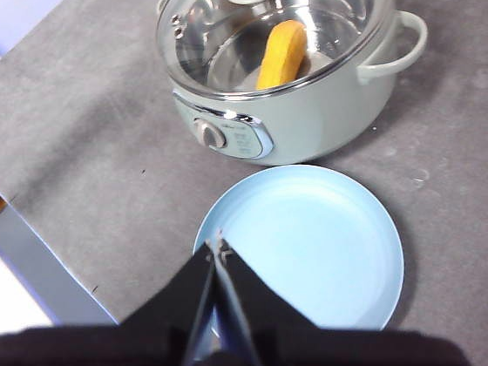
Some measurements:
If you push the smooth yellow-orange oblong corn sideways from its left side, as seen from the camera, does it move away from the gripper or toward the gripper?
away from the gripper

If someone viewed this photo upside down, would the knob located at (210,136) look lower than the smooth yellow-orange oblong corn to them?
no

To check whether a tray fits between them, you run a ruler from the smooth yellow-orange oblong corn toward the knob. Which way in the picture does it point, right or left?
left

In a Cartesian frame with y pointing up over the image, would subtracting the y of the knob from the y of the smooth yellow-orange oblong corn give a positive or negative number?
positive

